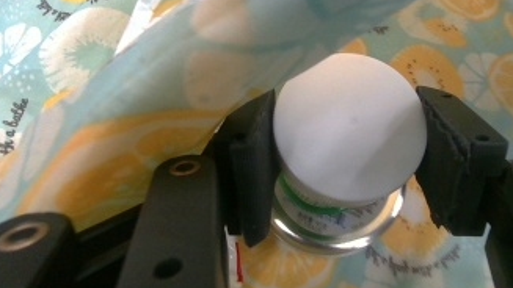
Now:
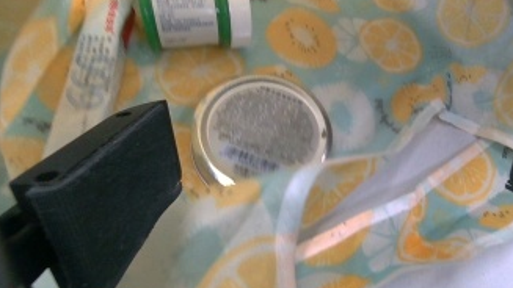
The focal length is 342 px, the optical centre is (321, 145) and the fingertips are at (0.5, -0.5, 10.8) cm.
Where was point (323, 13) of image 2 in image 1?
[449, 49]
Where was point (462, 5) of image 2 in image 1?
out of view
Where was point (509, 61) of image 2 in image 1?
out of view
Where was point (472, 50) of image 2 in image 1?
out of view
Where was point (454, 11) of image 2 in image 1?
out of view
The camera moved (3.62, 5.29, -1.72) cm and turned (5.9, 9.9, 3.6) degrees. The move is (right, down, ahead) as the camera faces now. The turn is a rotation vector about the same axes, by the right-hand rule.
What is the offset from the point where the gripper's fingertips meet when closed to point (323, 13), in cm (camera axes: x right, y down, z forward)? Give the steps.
Same point in image 1: (449, 49)
Lens distortion: small
Corrected for the turn = (449, 49) rotated by (-5.9, -9.9, -3.6) degrees = (378, 84)
Disparity in y = 84 - 13 = 71 px
Pixels from centre = 84 - 145 = -61 px
Depth = (focal length · move down - pixels from centre · move ahead) / disparity = (342 · 5.29 - (-61) · (-1.72)) / 71 = (1809.18 - 104.92) / 71 = 1704.26 / 71 = 24.0 cm
Right of the camera = (x - centre x) · depth / focal length = (323 - 321) · 24.0 / 342 = 0.1 cm
Down from the camera = (y - centre y) · depth / focal length = (13 - 145) · 24.0 / 342 = -9.3 cm
Offset = (right, down, depth) - fingertips = (0.1, -9.3, 24.0) - (0.5, -0.5, 10.8) = (-0.4, -8.8, 13.2) cm
If I closed now, would that point be between the fingertips? no
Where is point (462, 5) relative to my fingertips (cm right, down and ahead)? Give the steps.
Same point in image 1: out of view, so can't triangulate
Estimated depth ≈ 24.3 cm
Right of the camera ≈ 10.1 cm
Down from the camera ≈ -10.1 cm
Offset = (right, down, depth) - fingertips = (10.1, -10.1, 24.3) - (0.5, -0.5, 10.8) = (9.6, -9.6, 13.5) cm
If I closed now, would that point be between the fingertips? no
